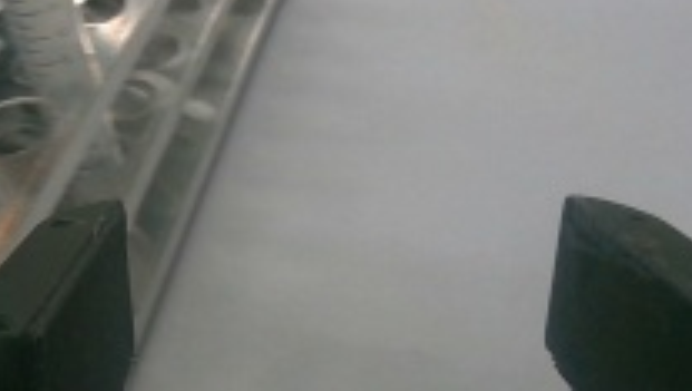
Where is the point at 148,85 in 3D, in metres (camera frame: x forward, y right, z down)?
(0.201, -0.055, -0.030)

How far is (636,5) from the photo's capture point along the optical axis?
300 mm

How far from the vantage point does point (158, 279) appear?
206 mm

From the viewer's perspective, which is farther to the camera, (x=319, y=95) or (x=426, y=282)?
(x=319, y=95)

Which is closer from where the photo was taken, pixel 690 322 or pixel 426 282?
pixel 690 322

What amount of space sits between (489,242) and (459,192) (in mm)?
22

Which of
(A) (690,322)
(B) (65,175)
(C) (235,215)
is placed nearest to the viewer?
(A) (690,322)

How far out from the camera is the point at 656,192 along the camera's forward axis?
0.762ft

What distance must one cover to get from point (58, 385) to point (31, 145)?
0.307 feet

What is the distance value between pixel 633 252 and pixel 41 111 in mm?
127

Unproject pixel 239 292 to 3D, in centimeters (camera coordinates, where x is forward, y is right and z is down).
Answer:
(21.2, -3.2, 2.9)

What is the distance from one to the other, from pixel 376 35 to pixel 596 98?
88mm

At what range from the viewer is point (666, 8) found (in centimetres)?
29.8

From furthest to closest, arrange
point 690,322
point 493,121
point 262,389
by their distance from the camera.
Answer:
point 493,121, point 262,389, point 690,322

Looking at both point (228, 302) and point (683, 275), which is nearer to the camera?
point (683, 275)

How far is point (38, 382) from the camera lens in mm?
67

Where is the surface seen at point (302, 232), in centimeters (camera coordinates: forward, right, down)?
(22.7, -1.4, 1.2)

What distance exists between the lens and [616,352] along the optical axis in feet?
0.291

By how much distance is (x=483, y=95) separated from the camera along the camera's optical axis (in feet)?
0.880

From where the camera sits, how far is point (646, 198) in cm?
23.0

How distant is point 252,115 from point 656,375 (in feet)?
0.668

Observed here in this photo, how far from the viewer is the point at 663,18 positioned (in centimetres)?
29.4
